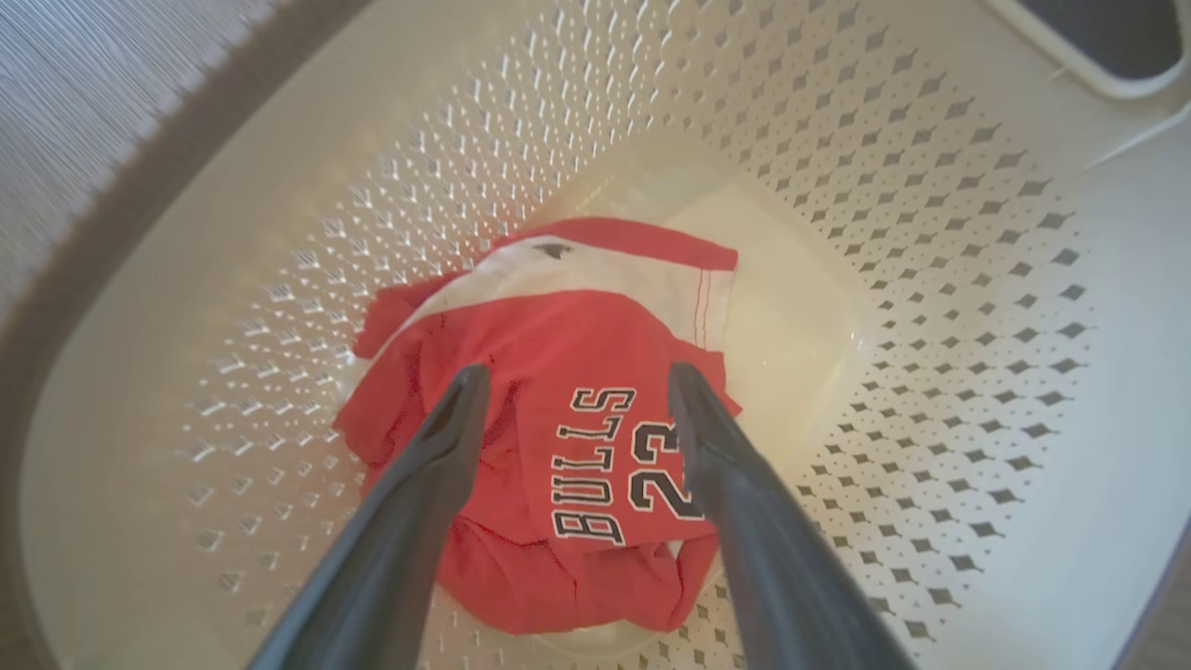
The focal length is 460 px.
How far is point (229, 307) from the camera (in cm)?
12.5
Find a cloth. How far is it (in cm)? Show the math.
Location: (589, 303)
Edges: (534, 229), (539, 631)
Size in the image = √((539 - 534)² + (631 - 229)²) = 402 px
Actual size ≈ 17.7 cm
Distance = focal length · actual size / size in the image = 460 · 17.7 / 402 = 20.3 cm
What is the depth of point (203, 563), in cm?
12.2
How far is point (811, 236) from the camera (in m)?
0.245
